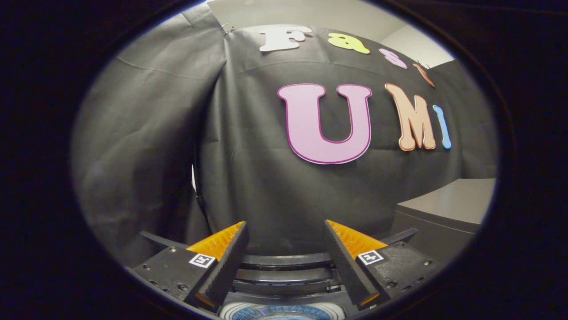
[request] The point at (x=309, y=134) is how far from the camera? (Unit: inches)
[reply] 16.3 inches
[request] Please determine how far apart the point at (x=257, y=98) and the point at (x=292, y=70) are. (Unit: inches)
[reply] 7.0 inches
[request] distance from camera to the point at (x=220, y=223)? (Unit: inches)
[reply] 13.9 inches
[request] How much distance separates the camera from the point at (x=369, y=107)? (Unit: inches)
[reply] 15.4 inches
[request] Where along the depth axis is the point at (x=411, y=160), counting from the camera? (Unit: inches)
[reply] 14.9 inches
